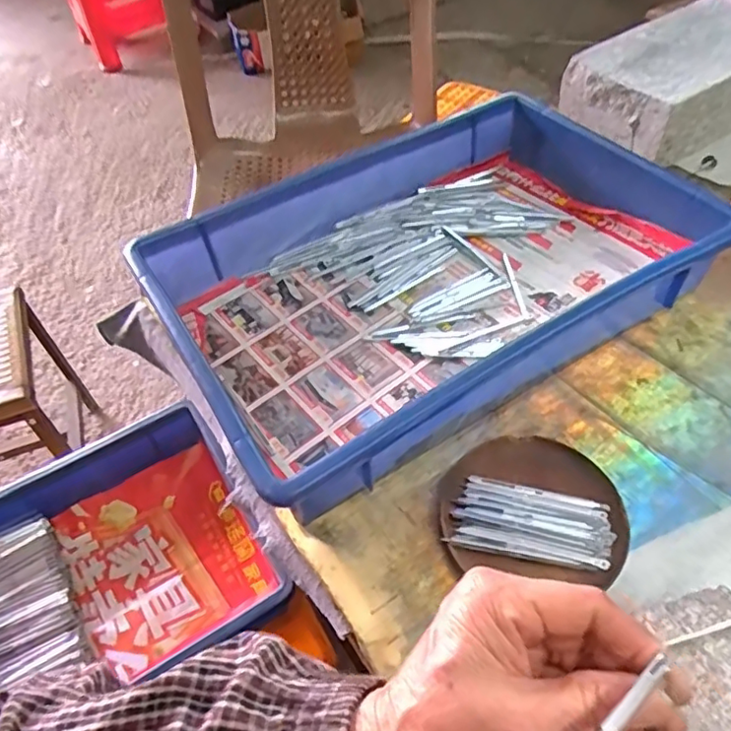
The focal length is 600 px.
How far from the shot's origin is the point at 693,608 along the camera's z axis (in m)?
0.297

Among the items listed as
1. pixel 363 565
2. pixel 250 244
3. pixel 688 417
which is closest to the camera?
pixel 363 565

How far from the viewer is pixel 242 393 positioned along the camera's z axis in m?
0.482

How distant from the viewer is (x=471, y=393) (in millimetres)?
396

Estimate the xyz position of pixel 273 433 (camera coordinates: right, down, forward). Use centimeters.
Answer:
(-6.9, 5.1, 45.1)

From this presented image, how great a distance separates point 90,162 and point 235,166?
0.958m

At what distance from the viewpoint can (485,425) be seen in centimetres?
44.9

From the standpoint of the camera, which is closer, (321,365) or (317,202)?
(321,365)

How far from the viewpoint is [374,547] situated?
1.290ft

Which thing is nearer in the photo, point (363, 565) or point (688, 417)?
point (363, 565)

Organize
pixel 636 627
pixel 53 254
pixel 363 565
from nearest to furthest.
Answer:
1. pixel 636 627
2. pixel 363 565
3. pixel 53 254

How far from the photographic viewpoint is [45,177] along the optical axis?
1.606 m

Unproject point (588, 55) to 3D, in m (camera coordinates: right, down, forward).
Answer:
(0.234, -0.325, 0.622)

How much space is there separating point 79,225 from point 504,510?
1404 mm

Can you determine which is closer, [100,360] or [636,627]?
[636,627]

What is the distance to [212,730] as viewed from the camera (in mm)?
224

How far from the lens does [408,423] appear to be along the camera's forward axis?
1.212 ft

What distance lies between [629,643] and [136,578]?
59.2 cm

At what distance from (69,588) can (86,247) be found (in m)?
0.995

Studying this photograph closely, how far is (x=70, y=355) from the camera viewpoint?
1.288m

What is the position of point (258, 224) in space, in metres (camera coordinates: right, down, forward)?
(-0.095, -0.126, 0.537)

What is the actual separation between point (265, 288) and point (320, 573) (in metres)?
0.274

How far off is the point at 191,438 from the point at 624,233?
549mm
